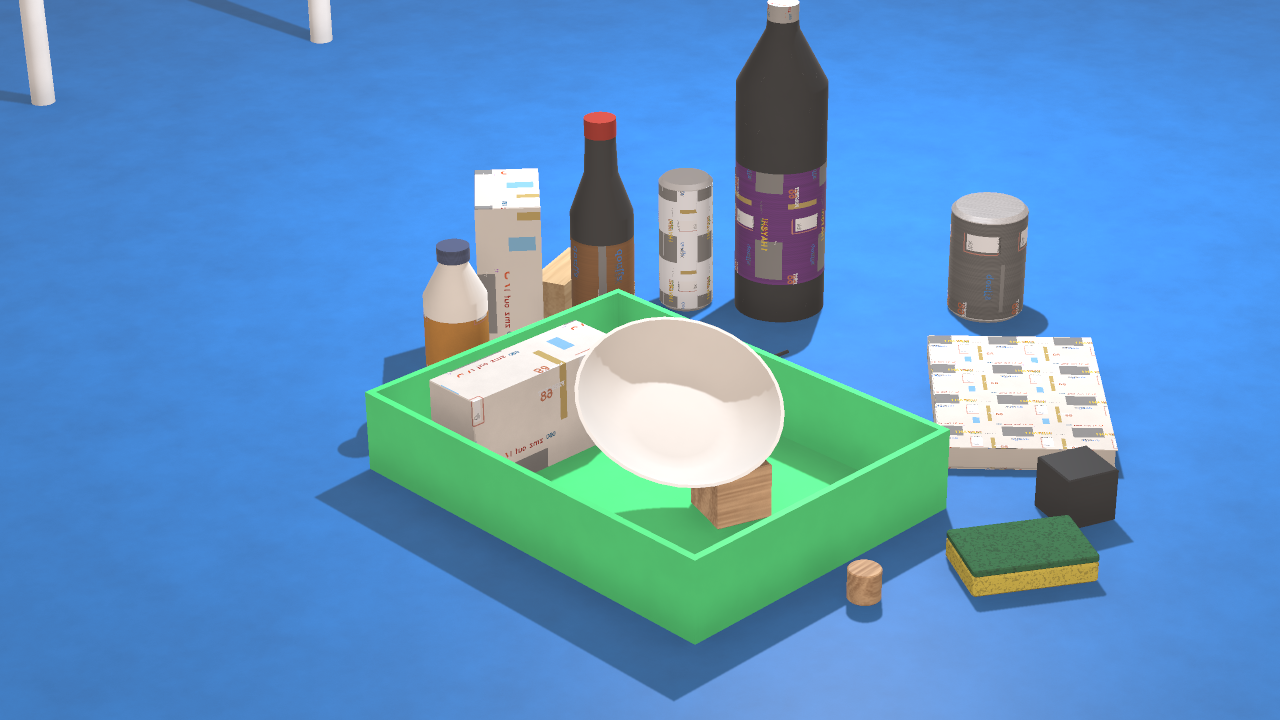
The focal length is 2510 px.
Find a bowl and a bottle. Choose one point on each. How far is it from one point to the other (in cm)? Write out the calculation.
Bowl: pixel (679, 402), depth ≈ 211.0 cm
Bottle: pixel (780, 173), depth ≈ 237.7 cm
Offset across the image ≈ 23.5 cm
Depth offset = 237.7 - 211.0 = 26.7 cm
Straight-line distance = √(offset across the image² + depth offset²) = √(23.5² + 26.7²) = 35.6 cm
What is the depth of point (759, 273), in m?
2.43
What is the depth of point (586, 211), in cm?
232.2
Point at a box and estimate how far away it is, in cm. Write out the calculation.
Location: (520, 398)
Opposite edges: (506, 348), (554, 463)
Span in pixels = √((554 - 506)² + (463 - 348)²) = 125 px
Actual span ≈ 10.9 cm
Depth = focal length · actual span / span in pixels = 2510 · 10.9 / 125 = 218.9 cm
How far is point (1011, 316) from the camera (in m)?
2.44
